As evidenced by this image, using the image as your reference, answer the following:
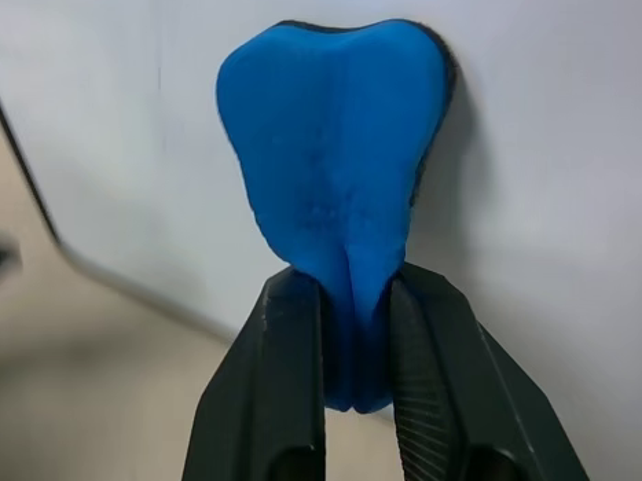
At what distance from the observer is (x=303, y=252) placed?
0.288ft

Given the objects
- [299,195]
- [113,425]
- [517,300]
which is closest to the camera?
[299,195]

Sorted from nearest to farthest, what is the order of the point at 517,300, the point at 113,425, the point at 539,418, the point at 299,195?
the point at 539,418, the point at 299,195, the point at 517,300, the point at 113,425

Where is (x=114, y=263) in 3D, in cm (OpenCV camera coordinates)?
(-6.9, 0.8, 17.9)

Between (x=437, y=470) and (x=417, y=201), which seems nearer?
(x=437, y=470)

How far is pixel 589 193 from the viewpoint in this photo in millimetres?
85

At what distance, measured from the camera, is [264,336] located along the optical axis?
0.072 metres

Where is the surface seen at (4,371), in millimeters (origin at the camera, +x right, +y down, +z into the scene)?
(-105, 44, 175)

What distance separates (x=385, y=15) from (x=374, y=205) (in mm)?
29

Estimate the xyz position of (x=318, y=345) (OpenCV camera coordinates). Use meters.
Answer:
(0.000, 0.014, 0.071)

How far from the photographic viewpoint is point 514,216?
0.309 ft

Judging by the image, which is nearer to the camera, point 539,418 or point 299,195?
point 539,418

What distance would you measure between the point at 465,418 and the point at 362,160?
39mm

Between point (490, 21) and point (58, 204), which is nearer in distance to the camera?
point (490, 21)

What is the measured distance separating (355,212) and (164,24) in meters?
0.052

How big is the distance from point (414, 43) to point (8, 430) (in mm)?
167

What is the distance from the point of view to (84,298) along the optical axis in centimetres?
18.7

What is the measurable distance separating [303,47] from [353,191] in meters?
0.023

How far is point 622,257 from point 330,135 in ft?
0.170

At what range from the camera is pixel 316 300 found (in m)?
0.080

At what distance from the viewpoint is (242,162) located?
8.7 centimetres

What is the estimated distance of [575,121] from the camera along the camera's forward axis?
79 millimetres

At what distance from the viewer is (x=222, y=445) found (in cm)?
6.0
